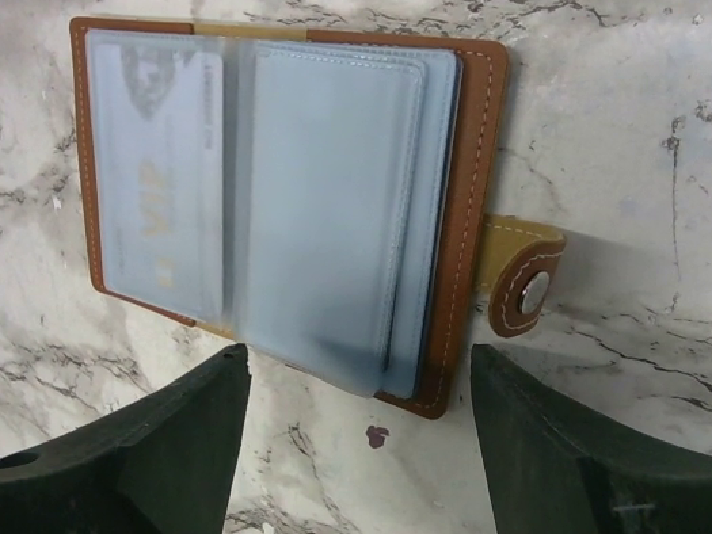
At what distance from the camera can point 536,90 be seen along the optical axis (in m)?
0.128

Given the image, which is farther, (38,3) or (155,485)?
(38,3)

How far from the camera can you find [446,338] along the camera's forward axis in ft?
0.487

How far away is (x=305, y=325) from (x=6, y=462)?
0.097 meters

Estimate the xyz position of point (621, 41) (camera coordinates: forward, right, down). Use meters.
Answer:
(0.117, 0.059, -0.050)

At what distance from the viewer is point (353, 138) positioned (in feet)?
0.473

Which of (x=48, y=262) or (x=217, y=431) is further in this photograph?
(x=48, y=262)

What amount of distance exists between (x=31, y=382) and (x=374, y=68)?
0.255 m

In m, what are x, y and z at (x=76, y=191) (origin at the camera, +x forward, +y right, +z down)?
(0.227, -0.117, -0.031)

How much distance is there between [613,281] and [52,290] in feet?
0.793

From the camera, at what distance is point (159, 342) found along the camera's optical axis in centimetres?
22.1

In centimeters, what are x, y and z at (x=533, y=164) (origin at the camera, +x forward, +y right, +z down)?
(13.2, 4.4, -2.5)

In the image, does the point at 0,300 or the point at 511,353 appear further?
the point at 0,300

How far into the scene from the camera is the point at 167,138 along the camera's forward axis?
179mm

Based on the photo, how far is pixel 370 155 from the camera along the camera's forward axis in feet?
0.467

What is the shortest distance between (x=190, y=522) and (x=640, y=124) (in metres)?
0.128

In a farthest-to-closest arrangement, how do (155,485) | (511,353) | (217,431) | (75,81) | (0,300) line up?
(0,300)
(75,81)
(511,353)
(217,431)
(155,485)

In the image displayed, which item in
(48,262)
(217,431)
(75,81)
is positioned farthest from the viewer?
(48,262)

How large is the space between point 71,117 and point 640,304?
217 millimetres

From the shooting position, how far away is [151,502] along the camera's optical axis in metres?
0.087

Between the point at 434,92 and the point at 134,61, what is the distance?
0.346ft

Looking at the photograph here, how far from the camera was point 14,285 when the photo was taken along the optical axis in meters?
0.269

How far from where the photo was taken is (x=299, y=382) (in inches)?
7.37
